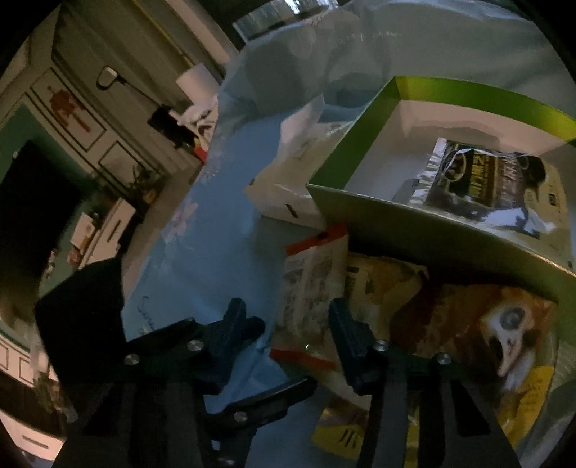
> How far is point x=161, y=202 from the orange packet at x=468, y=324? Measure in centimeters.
They're about 210.1 cm apart.
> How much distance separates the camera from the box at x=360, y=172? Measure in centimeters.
17.0 cm.
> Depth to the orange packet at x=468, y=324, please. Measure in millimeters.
75 mm, roughly.
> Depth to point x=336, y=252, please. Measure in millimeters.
About 140 mm.
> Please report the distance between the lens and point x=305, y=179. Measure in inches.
7.0 in, roughly.
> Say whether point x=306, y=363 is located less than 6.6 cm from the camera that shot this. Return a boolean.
false
